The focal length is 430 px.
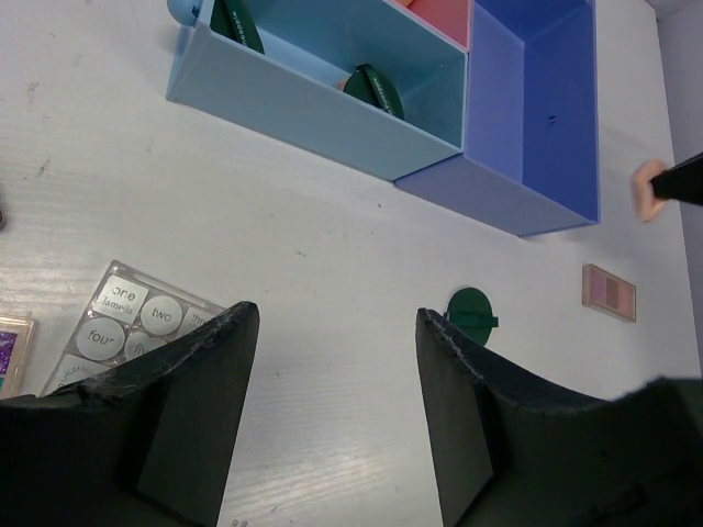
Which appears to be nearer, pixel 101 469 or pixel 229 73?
pixel 101 469

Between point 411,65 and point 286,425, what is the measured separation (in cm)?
25.5

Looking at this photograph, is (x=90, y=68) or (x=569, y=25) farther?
(x=569, y=25)

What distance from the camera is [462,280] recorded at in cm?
36.5

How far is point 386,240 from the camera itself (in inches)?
12.73

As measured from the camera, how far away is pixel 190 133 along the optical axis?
0.250 meters

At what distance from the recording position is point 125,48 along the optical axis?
0.235 meters

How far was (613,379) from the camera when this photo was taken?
48.9cm

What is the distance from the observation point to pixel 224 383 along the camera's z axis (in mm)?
114

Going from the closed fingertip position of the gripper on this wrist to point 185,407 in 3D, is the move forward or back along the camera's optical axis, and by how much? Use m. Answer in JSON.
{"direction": "back", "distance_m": 0.061}

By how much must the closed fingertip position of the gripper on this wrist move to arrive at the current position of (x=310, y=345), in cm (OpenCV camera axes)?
(-2.0, 3.3, 12.8)

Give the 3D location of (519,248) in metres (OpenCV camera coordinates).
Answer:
(0.162, -0.018, 0.416)

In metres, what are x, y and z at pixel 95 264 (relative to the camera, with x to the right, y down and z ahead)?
(-0.128, -0.002, 0.214)

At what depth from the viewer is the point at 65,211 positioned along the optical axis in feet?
0.688

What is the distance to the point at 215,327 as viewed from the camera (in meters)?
0.118

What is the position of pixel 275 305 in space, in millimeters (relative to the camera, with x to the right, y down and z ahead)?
(-47, 24, 266)

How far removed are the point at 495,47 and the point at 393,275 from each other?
273 millimetres

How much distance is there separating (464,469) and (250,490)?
0.654ft

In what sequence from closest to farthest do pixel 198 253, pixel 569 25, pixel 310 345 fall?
pixel 198 253 → pixel 310 345 → pixel 569 25

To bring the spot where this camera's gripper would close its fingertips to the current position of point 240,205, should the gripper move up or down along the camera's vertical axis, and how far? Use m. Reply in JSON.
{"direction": "up", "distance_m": 0.054}

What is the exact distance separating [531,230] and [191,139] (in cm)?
29.9

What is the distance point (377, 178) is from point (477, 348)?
23.8 cm

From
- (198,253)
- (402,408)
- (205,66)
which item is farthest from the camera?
(402,408)

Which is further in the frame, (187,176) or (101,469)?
(187,176)

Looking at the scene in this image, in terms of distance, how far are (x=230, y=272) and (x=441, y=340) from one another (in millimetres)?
173

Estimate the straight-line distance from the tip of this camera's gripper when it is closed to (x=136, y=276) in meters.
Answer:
0.125

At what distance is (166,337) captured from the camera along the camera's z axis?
0.719ft
